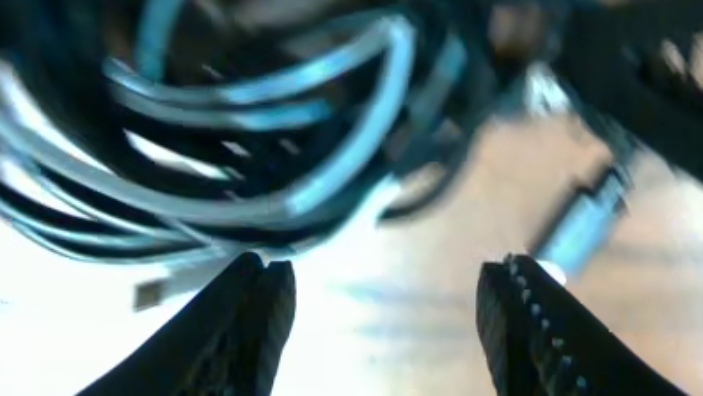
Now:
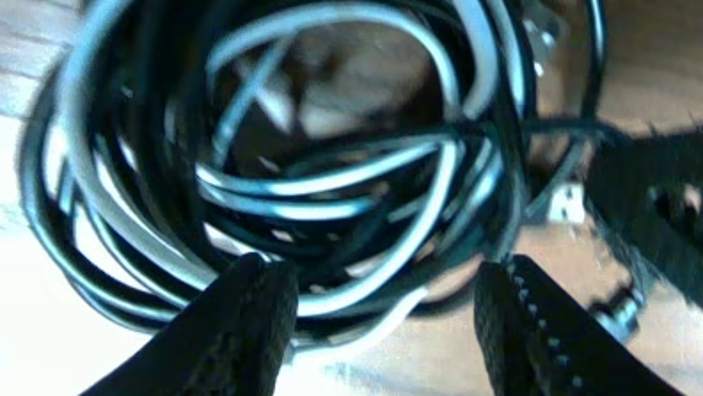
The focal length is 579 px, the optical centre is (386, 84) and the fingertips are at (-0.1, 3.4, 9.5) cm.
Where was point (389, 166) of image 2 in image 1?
[345, 60]
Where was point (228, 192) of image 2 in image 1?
[163, 103]
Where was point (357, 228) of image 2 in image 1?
[317, 136]
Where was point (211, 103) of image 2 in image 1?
[126, 3]
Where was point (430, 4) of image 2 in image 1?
out of view
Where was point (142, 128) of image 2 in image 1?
[41, 34]
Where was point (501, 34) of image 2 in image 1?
out of view
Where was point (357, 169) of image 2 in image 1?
[309, 66]
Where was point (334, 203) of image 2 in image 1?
[288, 107]
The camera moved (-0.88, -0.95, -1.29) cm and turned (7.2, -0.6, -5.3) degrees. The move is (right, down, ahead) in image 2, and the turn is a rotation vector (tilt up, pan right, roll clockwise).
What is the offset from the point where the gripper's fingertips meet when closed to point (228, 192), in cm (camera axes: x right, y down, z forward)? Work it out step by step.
Same point in image 1: (163, 103)
Lens distortion: small
Corrected for the turn = (163, 103) rotated by (-7.2, 0.6, 5.3) degrees = (164, 156)
Parallax in x = 164 - 228 = -64 px
Pixels from centre = 164 - 386 = -222 px
Depth = (focal length · move right - pixels from centre · move ahead) / parallax = (579 · (-0.88) - (-222) · (-1.29)) / (-64) = (-509.52 - 286.38) / (-64) = -795.9 / (-64) = 12.4 cm
Right of the camera = (x - centre x) · depth / focal length = (228 - 386) · 12.4 / 579 = -3.4 cm
Down from the camera = (y - centre y) · depth / focal length = (192 - 84) · 12.4 / 579 = 2.3 cm
Offset = (right, down, depth) - fingertips = (-3.4, 2.3, 12.4) - (-0.1, 3.4, 9.5) = (-3.3, -1.1, 2.9) cm
Between the fingers? no
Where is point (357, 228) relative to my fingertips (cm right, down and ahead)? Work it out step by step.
Same point in image 1: (317, 136)
Lens distortion: small
Corrected for the turn = (317, 136) rotated by (-7.2, 0.6, 5.3) degrees = (314, 204)
Parallax in x = 314 - 357 = -43 px
Pixels from centre = 314 - 386 = -72 px
Depth = (focal length · move right - pixels from centre · move ahead) / parallax = (579 · (-0.88) - (-72) · (-1.29)) / (-43) = (-509.52 - 92.88) / (-43) = -602.4 / (-43) = 14.0 cm
Right of the camera = (x - centre x) · depth / focal length = (357 - 386) · 14.0 / 579 = -0.7 cm
Down from the camera = (y - centre y) · depth / focal length = (228 - 84) · 14.0 / 579 = 3.5 cm
Offset = (right, down, depth) - fingertips = (-0.7, 3.5, 14.0) - (-0.1, 3.4, 9.5) = (-0.6, 0.1, 4.5) cm
Between the fingers? no
